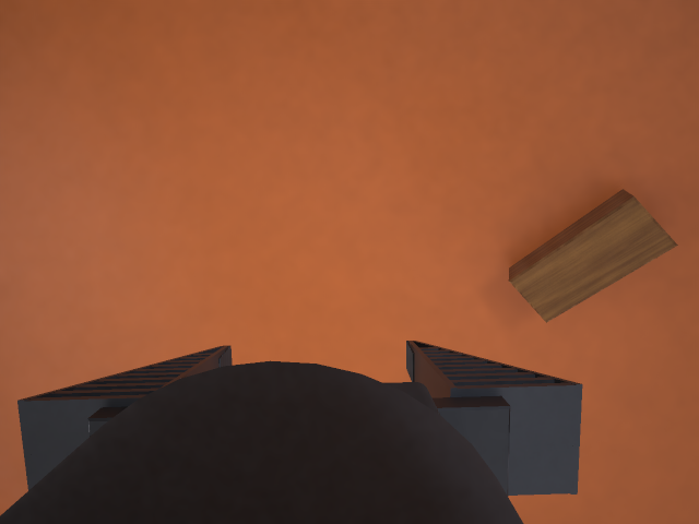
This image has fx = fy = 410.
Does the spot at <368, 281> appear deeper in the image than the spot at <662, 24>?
yes
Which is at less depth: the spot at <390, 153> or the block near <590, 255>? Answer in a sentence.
Of the spot at <390, 153> and the block near <590, 255>, the one in front from the camera's view is the block near <590, 255>.
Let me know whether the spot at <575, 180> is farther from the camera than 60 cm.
no
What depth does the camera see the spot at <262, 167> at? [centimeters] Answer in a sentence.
From where the picture was taken, the spot at <262, 167> is about 34.4 cm away.
